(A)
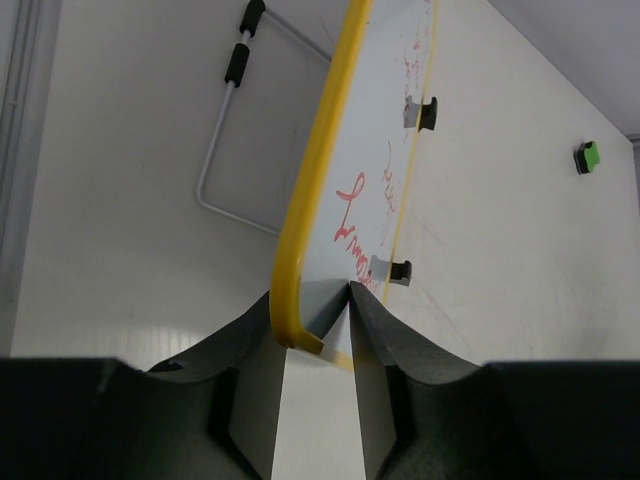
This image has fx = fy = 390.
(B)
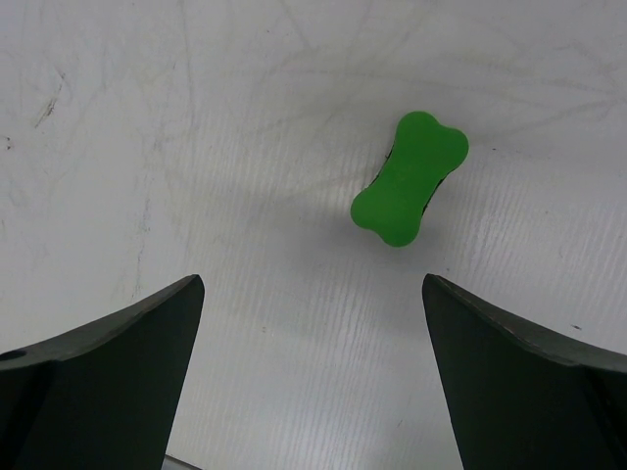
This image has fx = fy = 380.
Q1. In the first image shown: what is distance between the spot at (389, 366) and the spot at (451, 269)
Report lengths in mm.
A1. 332

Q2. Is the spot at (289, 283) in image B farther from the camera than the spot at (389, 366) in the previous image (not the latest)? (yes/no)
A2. yes

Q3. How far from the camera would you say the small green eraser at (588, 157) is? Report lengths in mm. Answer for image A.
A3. 642

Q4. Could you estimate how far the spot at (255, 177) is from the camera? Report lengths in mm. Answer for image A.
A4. 258

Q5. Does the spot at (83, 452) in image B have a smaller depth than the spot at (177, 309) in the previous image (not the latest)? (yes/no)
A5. yes

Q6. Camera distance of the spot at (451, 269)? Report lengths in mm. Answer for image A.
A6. 386

